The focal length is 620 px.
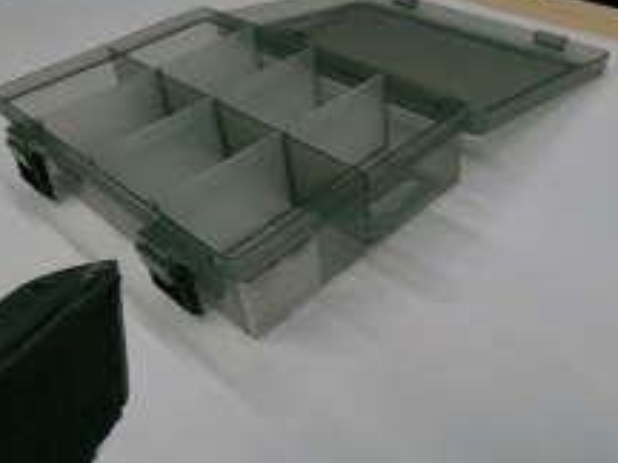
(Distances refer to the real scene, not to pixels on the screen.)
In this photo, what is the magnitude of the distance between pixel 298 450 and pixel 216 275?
64mm

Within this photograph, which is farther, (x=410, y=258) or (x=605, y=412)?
(x=410, y=258)

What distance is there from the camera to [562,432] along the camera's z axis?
0.19m

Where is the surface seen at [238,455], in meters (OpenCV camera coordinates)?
(-0.021, 0.070, 0.197)

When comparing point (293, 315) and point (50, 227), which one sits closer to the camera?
point (293, 315)

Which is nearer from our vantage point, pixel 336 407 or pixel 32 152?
pixel 336 407

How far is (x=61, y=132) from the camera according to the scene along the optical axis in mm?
301

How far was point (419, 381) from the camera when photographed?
208mm

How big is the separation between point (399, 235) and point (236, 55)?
0.493 feet

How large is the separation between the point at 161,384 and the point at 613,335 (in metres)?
0.16

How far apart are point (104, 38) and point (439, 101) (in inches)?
11.62

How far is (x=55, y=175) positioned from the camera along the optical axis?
312 millimetres

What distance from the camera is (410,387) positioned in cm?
20.7

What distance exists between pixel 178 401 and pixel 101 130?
15.5 centimetres

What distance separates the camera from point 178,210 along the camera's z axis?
0.788 feet

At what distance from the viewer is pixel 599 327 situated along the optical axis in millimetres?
214

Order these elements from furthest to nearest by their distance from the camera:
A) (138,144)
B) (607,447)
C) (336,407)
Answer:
(138,144)
(336,407)
(607,447)

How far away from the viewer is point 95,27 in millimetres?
485

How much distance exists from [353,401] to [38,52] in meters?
0.38

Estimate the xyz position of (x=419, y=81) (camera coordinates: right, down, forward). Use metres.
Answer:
(0.065, -0.088, 0.360)

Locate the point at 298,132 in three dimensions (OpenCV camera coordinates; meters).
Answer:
(-0.004, -0.042, 0.267)

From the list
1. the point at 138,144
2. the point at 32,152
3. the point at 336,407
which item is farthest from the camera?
the point at 32,152

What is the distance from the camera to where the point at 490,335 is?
0.22m
